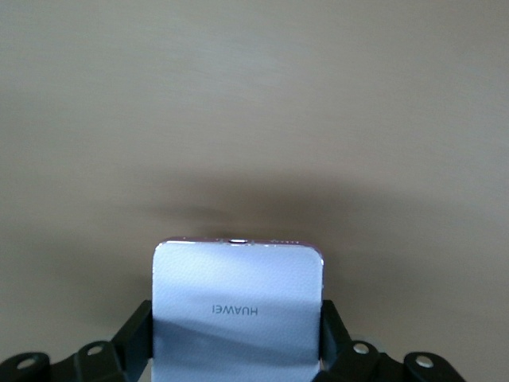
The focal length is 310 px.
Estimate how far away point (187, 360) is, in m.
0.13
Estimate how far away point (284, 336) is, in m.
0.13
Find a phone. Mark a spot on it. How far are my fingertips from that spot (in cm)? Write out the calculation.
Where the fingertips would meet: at (237, 311), depth ≈ 16.4 cm
Phone: at (237, 302), depth ≈ 12.8 cm
Forward = object depth - fingertip depth = 12.8 - 16.4 = -3.6 cm
Right of the fingertips ≈ 0.2 cm
Down from the fingertips ≈ -1.7 cm
Straight-line distance = √(forward² + right² + down²) = √((-3.6)² + 0.2² + (-1.7)²) = 4.0 cm
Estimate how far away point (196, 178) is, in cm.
19.5
